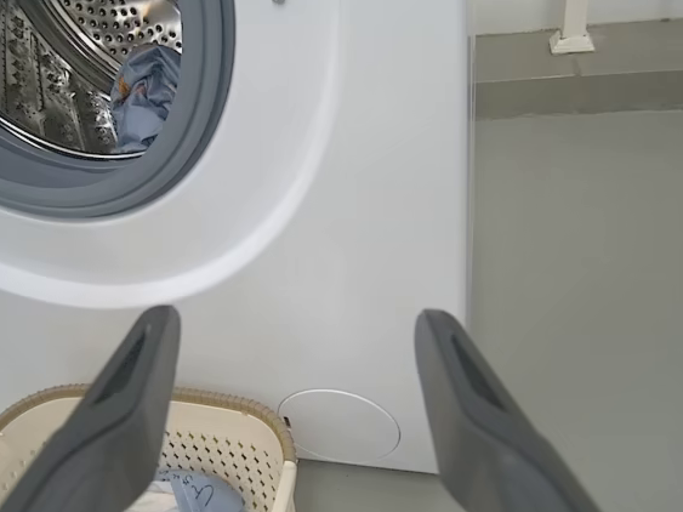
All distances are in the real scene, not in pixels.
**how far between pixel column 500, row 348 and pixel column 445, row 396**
roughly 580 mm

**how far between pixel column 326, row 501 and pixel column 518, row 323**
roughly 282 mm

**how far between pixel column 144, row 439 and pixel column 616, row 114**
roughly 1067 mm

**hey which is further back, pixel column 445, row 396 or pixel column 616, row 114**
pixel column 616, row 114

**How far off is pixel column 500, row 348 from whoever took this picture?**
roughly 648 mm

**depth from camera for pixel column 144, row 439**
roughly 80 mm

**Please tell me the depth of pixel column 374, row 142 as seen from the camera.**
roughly 333 mm

